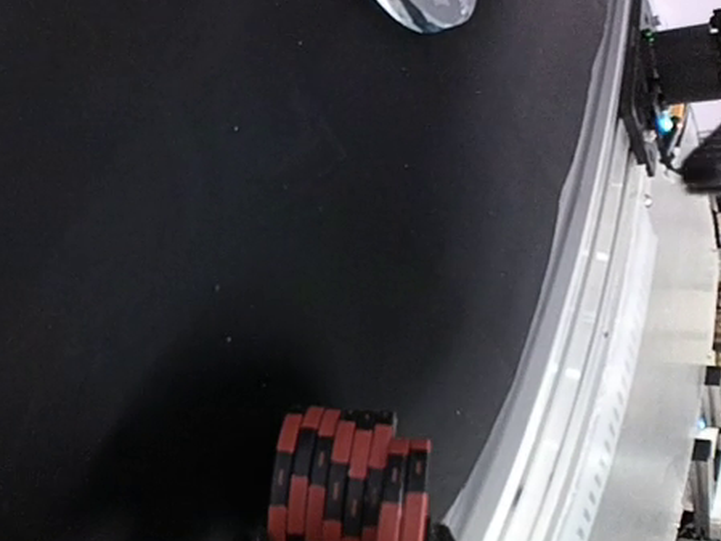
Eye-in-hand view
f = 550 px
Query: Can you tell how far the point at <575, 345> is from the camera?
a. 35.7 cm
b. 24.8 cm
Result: b.
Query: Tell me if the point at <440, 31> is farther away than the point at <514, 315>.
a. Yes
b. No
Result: b.
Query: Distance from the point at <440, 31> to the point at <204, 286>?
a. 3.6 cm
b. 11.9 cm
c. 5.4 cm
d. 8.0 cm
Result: b.
